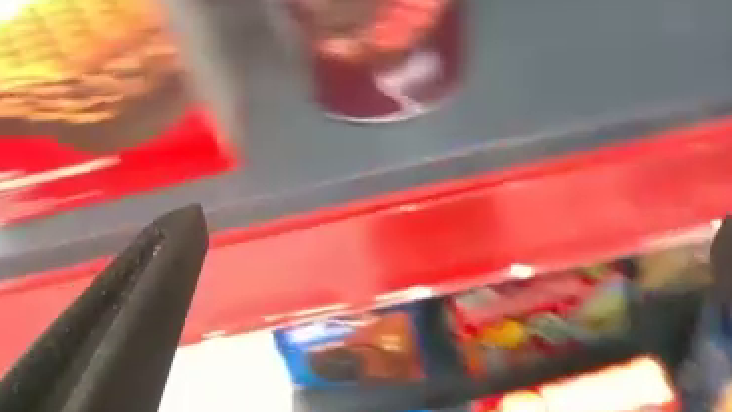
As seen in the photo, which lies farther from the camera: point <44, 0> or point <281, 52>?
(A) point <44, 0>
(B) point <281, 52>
B
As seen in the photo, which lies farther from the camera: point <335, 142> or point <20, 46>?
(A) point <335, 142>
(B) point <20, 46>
A
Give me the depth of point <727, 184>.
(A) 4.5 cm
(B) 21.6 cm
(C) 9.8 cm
B
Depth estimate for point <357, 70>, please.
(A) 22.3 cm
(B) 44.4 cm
A
